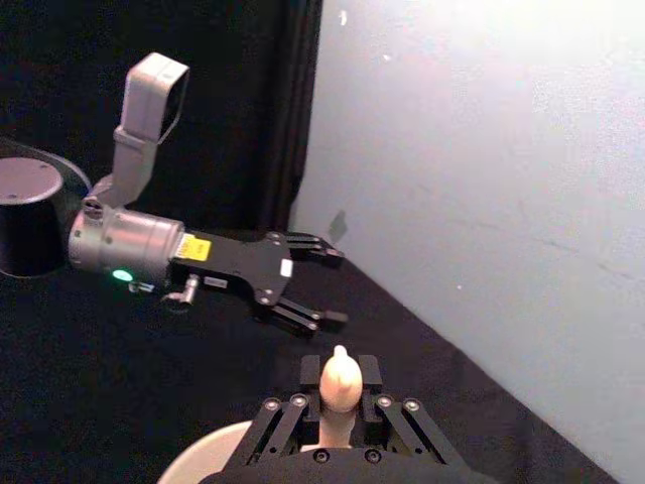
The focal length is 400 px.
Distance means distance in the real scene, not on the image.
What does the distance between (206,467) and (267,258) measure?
0.165 meters

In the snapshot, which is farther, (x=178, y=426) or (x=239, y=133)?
(x=239, y=133)

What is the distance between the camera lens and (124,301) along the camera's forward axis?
0.489 m

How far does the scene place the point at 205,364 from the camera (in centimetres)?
41.0

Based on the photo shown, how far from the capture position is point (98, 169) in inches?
33.01

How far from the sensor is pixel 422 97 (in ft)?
1.966

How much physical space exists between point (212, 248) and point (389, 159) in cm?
42.0

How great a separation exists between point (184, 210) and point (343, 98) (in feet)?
1.474

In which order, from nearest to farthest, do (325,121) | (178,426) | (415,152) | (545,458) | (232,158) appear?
(178,426), (545,458), (415,152), (325,121), (232,158)

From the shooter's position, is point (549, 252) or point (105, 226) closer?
point (105, 226)

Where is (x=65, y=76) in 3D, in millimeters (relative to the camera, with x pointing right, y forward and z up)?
(-492, 757, 320)

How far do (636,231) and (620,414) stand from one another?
0.558ft

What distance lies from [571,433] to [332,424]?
37.9cm

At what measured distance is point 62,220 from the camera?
0.300 meters

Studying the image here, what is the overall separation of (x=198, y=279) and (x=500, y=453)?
0.314 metres

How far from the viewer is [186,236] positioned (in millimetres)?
337

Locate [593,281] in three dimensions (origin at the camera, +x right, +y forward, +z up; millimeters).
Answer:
(267, 385, -39)

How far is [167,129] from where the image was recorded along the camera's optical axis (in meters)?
0.258

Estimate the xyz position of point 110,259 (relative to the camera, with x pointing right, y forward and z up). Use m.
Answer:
(-0.162, 0.305, -0.013)

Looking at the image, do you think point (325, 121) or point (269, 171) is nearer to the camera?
point (325, 121)

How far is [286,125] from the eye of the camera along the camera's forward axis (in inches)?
36.33

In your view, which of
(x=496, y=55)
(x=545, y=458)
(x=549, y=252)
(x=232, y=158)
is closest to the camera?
(x=545, y=458)

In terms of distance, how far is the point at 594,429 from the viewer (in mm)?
383
